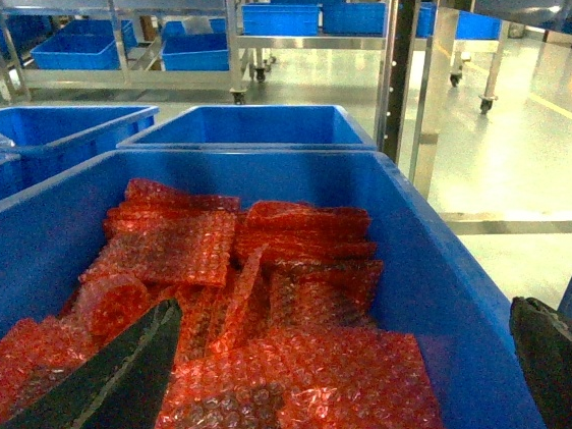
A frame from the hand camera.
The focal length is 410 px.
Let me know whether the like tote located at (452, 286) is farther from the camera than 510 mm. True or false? False.
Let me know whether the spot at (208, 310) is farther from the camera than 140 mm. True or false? True.
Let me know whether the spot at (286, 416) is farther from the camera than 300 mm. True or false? False.
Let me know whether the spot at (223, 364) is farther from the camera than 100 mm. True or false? True.
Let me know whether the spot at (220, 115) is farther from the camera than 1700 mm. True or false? False.
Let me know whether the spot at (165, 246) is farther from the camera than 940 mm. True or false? False.
